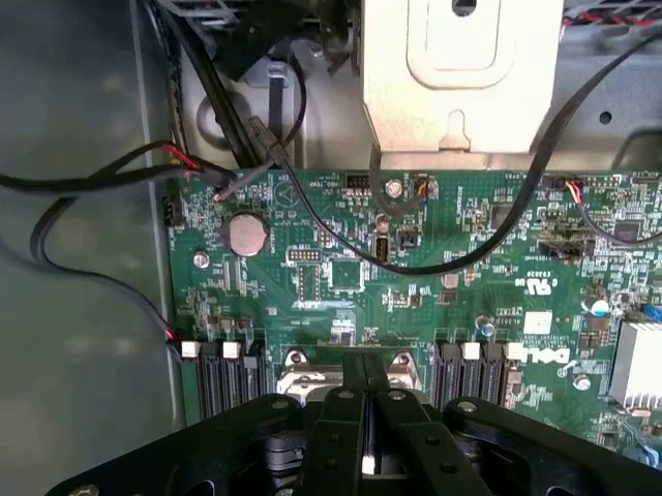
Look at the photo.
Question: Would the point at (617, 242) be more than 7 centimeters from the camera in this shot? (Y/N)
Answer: Y.

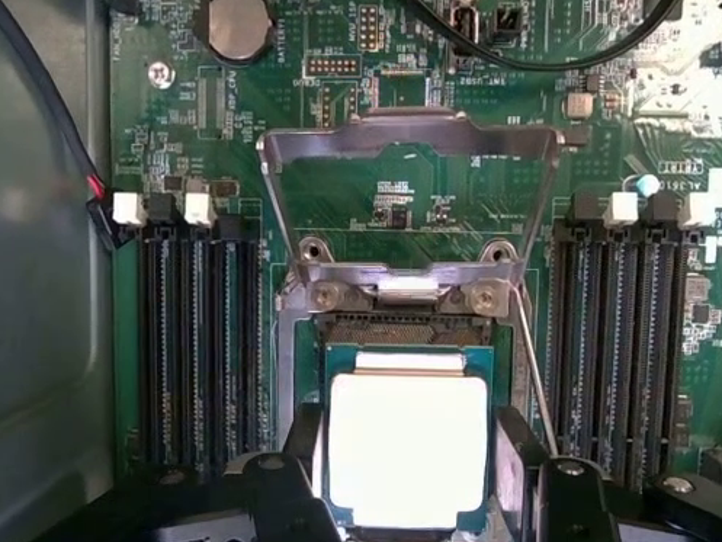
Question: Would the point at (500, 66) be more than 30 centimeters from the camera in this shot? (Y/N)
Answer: N.

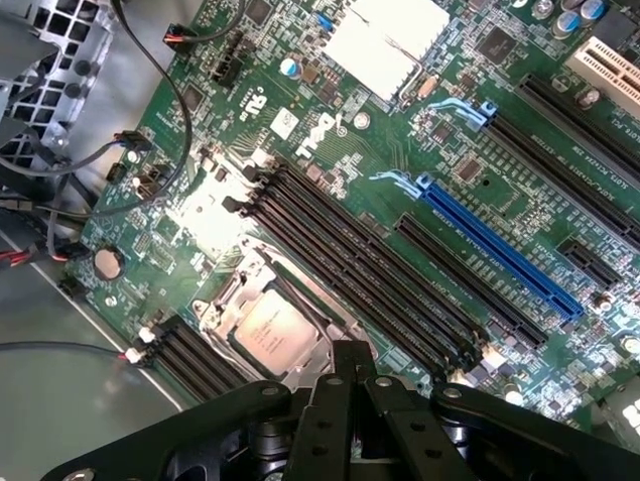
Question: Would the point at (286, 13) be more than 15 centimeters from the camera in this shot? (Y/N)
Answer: Y.

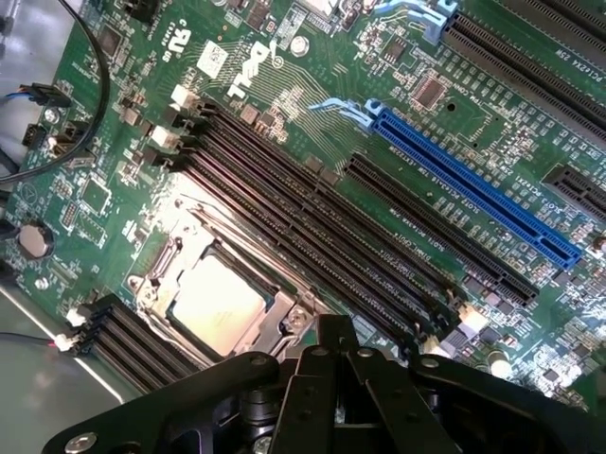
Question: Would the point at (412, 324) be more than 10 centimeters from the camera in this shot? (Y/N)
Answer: Y.

